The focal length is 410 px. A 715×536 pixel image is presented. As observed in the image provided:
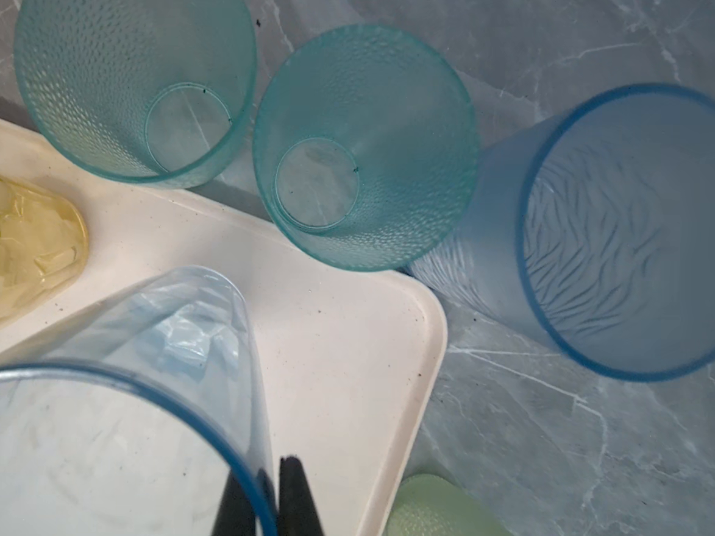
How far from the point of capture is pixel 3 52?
0.655 ft

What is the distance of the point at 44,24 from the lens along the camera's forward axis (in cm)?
11.6

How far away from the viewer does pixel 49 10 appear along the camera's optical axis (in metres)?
0.116

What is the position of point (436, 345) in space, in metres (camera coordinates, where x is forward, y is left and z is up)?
(0.269, -0.045, -0.044)

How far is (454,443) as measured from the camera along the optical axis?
29.0 cm

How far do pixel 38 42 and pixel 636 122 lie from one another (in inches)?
7.80

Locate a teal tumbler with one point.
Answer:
(135, 56)

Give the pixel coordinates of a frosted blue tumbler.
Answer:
(648,232)

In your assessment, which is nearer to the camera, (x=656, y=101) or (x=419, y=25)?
(x=656, y=101)

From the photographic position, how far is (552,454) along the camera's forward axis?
30.8 cm

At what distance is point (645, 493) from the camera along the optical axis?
327mm

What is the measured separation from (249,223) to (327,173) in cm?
5.7

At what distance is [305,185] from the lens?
251 millimetres

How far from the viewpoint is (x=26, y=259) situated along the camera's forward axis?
144 mm

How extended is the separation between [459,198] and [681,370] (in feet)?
0.262

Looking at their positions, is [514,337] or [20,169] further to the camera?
[514,337]

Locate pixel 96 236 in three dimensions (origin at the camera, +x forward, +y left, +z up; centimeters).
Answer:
(21.9, 15.6, 1.8)

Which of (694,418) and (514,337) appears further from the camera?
(694,418)

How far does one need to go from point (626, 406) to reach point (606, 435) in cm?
2.3
